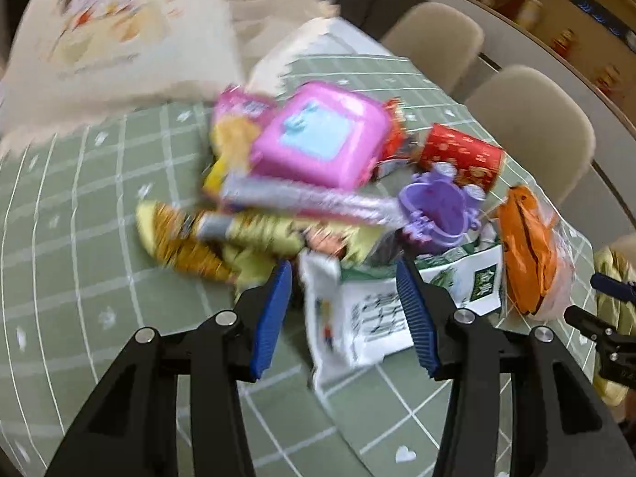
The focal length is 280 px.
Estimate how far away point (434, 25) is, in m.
0.876
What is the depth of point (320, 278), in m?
0.145
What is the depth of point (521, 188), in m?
0.255
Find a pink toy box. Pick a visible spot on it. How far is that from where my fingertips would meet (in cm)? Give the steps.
Where the fingertips would meet: at (341, 271), depth ≈ 13.1 cm
Pink toy box: at (325, 137), depth ≈ 17.3 cm
Ahead = object depth - fingertip depth = 17.3 - 13.1 = 4.2 cm
Right of the fingertips ≈ -1.0 cm
Down from the fingertips ≈ -7.2 cm
Straight-line distance = sqrt(ahead^2 + right^2 + down^2) = sqrt(4.2^2 + (-1.0)^2 + (-7.2)^2) = 8.4 cm
